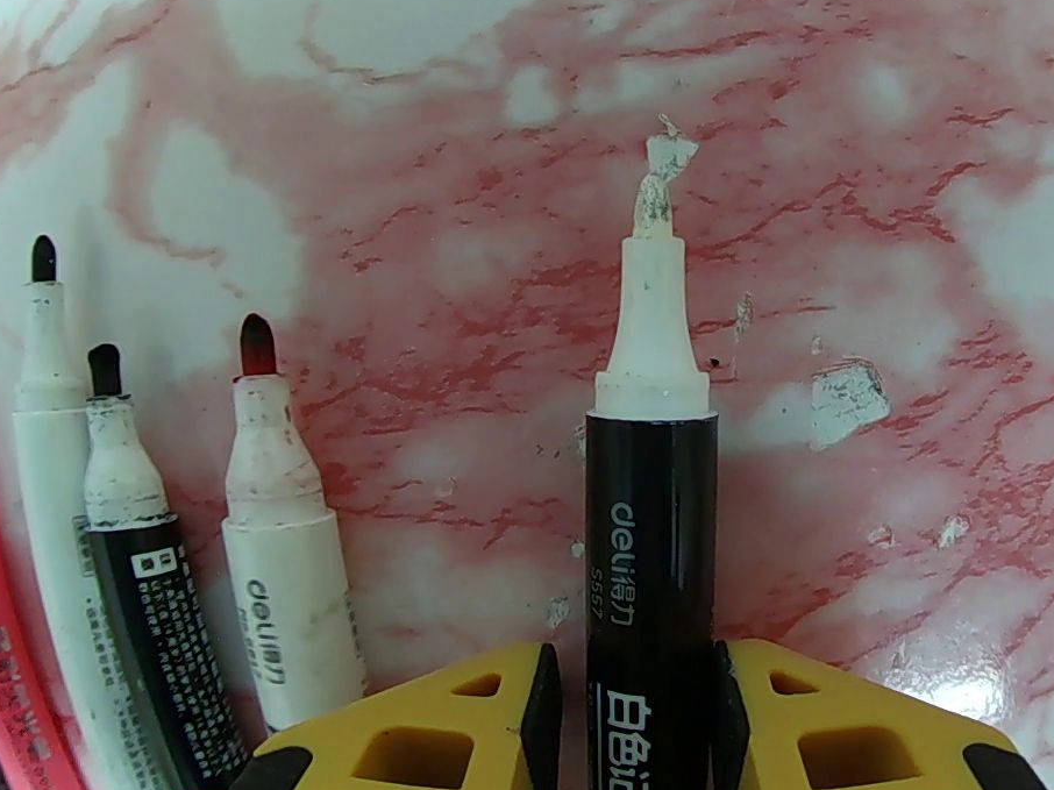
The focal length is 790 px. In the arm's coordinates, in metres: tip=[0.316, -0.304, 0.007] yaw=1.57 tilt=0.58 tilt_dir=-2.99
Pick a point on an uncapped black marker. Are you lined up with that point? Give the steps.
Uncapped black marker: at (654, 547)
Going straight down, the gripper lands at: (590, 646)
Offset right in the image ≈ 0.008 m
Offset up in the image ≈ 0.017 m
Image right, in the arm's axes = (cos(yaw), sin(yaw)) = (cos(1.57), sin(1.57)) = (0.001, 1.000)
Image up, in the arm's axes = (-sin(yaw), cos(yaw)) = (-1.000, 0.001)
Move = offset right × image right + offset up × image up = 0.008 × (0.001, 1.000) + 0.017 × (-1.000, 0.001) = (-0.017, 0.008) m
Goal = tip + move = (0.316, -0.304) + (-0.017, 0.008) = (0.299, -0.296) m
Distance to move = √((-0.017)² + 0.008²) = 0.019 m
Lined up (within 0.02 m)? 0.019 < 0.02, so yes
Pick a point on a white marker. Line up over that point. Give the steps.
White marker: at (49, 408)
Going straight down, the gripper lands at: (590, 646)
Offset right in the image ≈ -0.080 m
Offset up in the image ≈ 0.027 m
Image right, in the arm's axes = (cos(yaw), sin(yaw)) = (cos(1.57), sin(1.57)) = (0.001, 1.000)
Image up, in the arm's axes = (-sin(yaw), cos(yaw)) = (-1.000, 0.001)
Move = offset right × image right + offset up × image up = -0.080 × (0.001, 1.000) + 0.027 × (-1.000, 0.001) = (-0.027, -0.080) m
Goal = tip + move = (0.316, -0.304) + (-0.027, -0.080) = (0.289, -0.384) m
Distance to move = √((-0.027)² + (-0.080)²) = 0.084 m
Lined up to begin with (within 0.02 m)? 0.084 ≥ 0.02, so no
